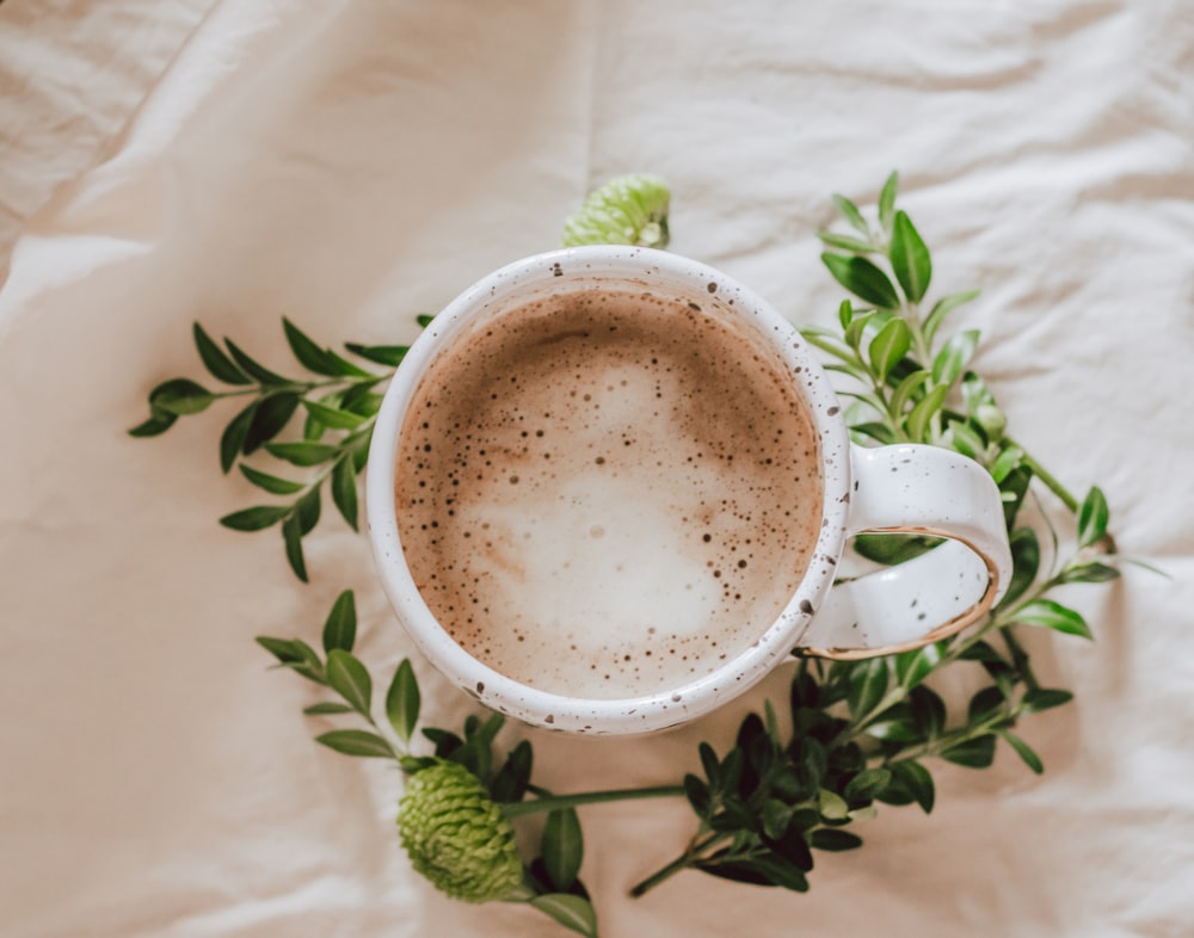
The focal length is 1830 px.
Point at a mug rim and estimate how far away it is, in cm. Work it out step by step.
Position in the image: (674, 696)
Edge pixels: (591, 732), (623, 248)
Apparent size = sqrt((623 - 591)**2 + (732 - 248)**2) = 485 px
True size ~ 8.8 cm
Depth = focal length * true size / apparent size = 1830 * 8.8 / 485 = 33.2 cm
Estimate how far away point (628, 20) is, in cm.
42.1
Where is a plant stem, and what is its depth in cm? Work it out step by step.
Position in the image: (589, 800)
Edge pixels: (503, 809), (682, 788)
Apparent size = sqrt((682 - 503)**2 + (809 - 788)**2) = 180 px
True size ~ 3.8 cm
Depth = focal length * true size / apparent size = 1830 * 3.8 / 180 = 38.6 cm
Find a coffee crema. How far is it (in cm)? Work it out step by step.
Position in the image: (607, 492)
Edge pixels: (399, 520), (818, 463)
Apparent size = sqrt((818 - 399)**2 + (520 - 463)**2) = 423 px
True size ~ 8.1 cm
Depth = focal length * true size / apparent size = 1830 * 8.1 / 423 = 35.0 cm
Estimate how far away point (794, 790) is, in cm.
37.7
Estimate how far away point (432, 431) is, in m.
0.352
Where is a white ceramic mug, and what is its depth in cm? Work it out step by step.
Position in the image: (844, 513)
Edge pixels: (376, 432), (1007, 575)
Apparent size = sqrt((1007 - 376)**2 + (575 - 432)**2) = 647 px
True size ~ 11.8 cm
Depth = focal length * true size / apparent size = 1830 * 11.8 / 647 = 33.4 cm
